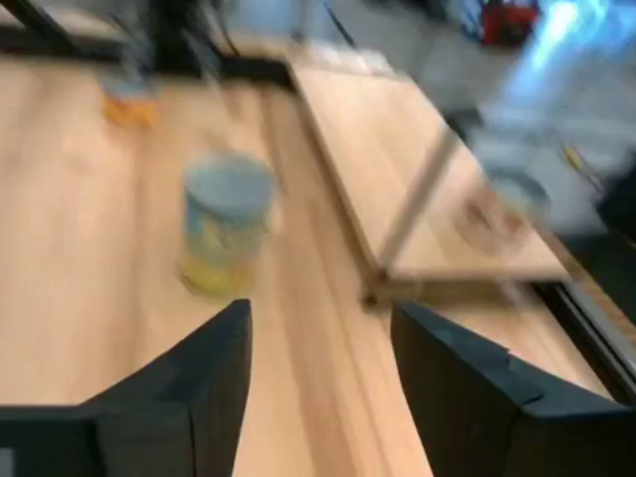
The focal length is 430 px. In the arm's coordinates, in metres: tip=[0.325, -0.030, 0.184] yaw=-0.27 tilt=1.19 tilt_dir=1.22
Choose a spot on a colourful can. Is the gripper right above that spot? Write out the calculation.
Colourful can: pixel (227, 184)
Where the gripper would land: below the picture
Error right in the picture: about -0.034 m
Error up in the picture: about 0.184 m
Picture right, in the arm's axes = (cos(yaw), sin(yaw)) = (cos(-0.27), sin(-0.27)) = (0.964, -0.267)
Picture up, in the arm's axes = (-sin(yaw), cos(yaw)) = (0.267, 0.964)
Move = error right * picture right + error up * picture up = -0.034 * (0.964, -0.267) + 0.184 * (0.267, 0.964) = (0.016, 0.186) m
Goal = tip + move = (0.325, -0.030) + (0.016, 0.186) = (0.341, 0.156) m
Length of the move = sqrt(0.016^2 + 0.186^2) = 0.187 m
Lined up (within 0.02 m)? 0.187 >= 0.02, so no
